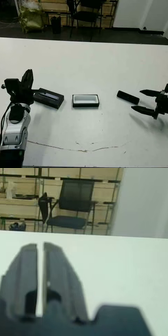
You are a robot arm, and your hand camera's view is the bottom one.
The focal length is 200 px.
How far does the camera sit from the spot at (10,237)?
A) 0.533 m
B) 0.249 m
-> A)
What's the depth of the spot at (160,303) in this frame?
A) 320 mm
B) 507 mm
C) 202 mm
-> A)
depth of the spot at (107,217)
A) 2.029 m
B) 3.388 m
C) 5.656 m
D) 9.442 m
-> B)
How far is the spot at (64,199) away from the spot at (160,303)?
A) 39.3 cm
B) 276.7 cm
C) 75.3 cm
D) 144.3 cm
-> B)
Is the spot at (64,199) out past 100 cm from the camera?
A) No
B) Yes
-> B)
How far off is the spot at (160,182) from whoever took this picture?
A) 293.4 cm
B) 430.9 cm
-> A)
